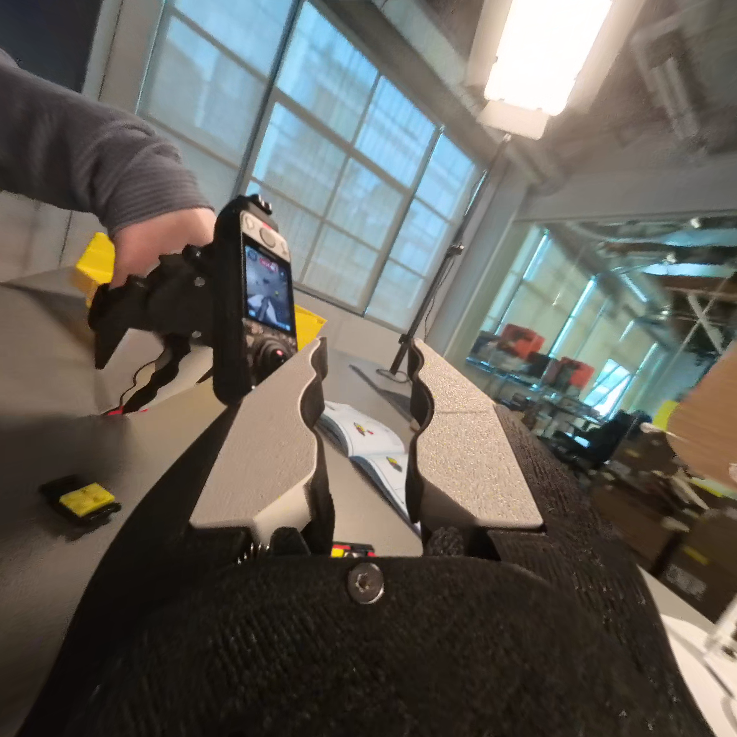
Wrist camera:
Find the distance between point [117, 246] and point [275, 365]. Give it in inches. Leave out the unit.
5.7
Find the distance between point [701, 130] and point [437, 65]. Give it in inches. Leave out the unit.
72.9
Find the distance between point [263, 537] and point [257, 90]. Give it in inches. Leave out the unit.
130.6
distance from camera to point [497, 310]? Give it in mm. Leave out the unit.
4423
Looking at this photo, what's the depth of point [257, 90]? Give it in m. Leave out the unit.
2.403
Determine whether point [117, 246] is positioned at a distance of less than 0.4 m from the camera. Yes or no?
Yes.
